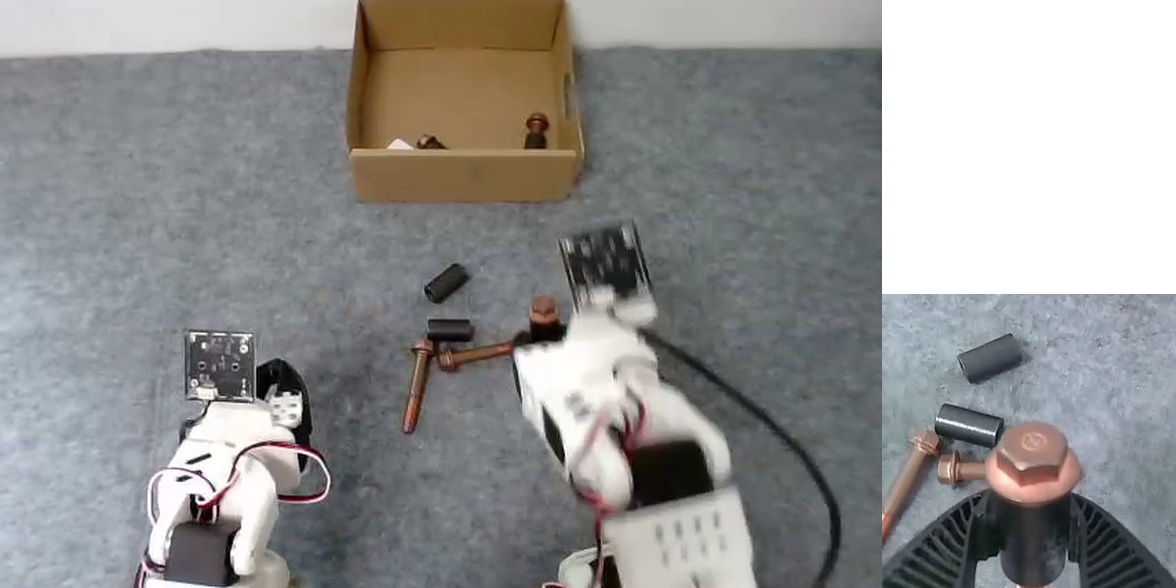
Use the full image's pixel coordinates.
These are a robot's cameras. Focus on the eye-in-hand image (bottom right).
### what depth is the copper bolt located at (1031, 461) at
Measure in inches. Roughly is fine. Spell it out.
four inches

### Where along the depth axis is point (950, 371), counting from the camera? Measure in inches. Roughly is fine. Spell it out.
eleven inches

### Range to point (1138, 408)? Measure in inches. Roughly is fine. Spell it out.
ten inches

